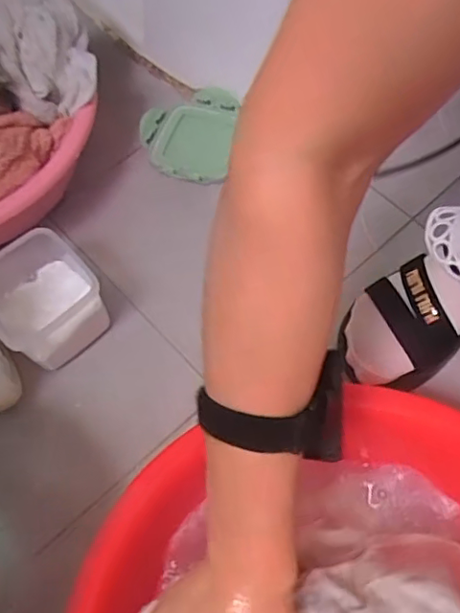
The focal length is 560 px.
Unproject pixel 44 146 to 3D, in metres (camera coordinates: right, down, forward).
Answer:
(-0.186, -0.161, 0.579)

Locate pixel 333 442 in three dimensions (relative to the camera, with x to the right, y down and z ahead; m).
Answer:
(0.064, 0.084, 0.345)

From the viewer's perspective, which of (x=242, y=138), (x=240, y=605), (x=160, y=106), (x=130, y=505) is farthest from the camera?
(x=160, y=106)

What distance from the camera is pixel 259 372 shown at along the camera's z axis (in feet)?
0.917

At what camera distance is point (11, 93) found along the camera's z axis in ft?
1.887

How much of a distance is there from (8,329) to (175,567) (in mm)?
273

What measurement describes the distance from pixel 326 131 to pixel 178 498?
12.66 inches

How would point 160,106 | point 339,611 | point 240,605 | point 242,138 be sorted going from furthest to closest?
1. point 160,106
2. point 339,611
3. point 240,605
4. point 242,138

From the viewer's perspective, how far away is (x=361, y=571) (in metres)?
0.386

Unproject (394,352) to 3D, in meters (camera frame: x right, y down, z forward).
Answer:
(0.156, 0.044, 0.532)

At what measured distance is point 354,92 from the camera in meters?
0.210

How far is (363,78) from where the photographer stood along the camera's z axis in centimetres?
20.6

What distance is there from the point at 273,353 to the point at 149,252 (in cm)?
38.6

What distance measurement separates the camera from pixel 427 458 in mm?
460

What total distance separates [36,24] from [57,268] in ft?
0.803

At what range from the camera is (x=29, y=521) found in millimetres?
527

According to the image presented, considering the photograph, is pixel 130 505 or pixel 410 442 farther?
pixel 410 442

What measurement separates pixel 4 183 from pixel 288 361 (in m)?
0.391

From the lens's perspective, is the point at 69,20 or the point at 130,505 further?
the point at 69,20

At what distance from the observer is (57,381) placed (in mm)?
572

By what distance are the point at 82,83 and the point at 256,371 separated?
0.427 meters

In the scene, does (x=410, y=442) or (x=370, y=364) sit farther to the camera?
(x=370, y=364)

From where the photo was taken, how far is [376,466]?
1.566ft
